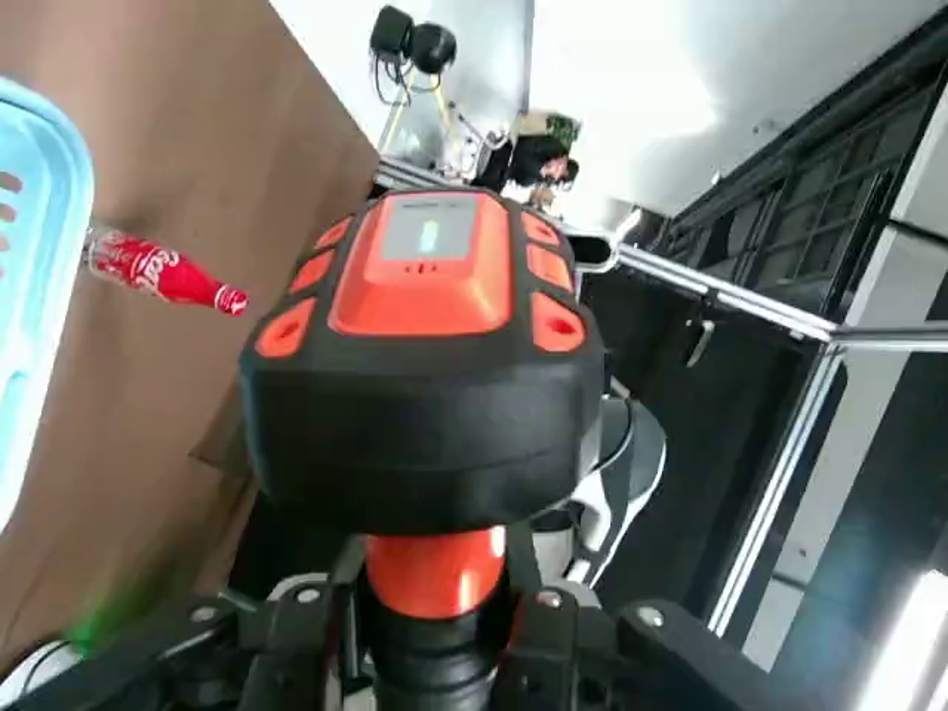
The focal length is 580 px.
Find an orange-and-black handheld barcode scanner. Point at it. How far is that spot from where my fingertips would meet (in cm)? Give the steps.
Where the fingertips would meet: at (446, 550), depth ≈ 15.6 cm
Orange-and-black handheld barcode scanner: at (422, 369), depth ≈ 9.0 cm
Ahead = object depth − fingertip depth = 9.0 − 15.6 = -6.6 cm
Right of the fingertips ≈ 0.0 cm
Down from the fingertips ≈ -5.0 cm
Distance = √(ahead² + right² + down²) = √((-6.6)² + 0.0² + (-5.0)²) = 8.3 cm
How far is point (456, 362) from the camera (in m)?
0.091
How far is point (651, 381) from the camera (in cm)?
134.0
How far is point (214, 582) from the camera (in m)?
1.349
